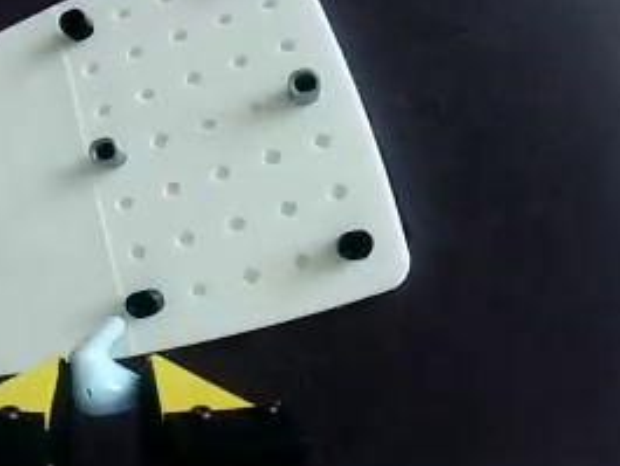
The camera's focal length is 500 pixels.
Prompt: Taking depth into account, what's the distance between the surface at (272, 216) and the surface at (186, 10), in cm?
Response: ~9.2 cm.

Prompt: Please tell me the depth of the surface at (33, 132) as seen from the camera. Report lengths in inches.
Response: ~7.2 in.

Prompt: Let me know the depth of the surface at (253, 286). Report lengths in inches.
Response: ~7.3 in.

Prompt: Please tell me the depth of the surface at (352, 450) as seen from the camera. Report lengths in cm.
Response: ~18.9 cm.

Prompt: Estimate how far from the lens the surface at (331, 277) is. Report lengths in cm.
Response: ~18.5 cm.

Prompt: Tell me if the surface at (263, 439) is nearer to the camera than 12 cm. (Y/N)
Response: Y.

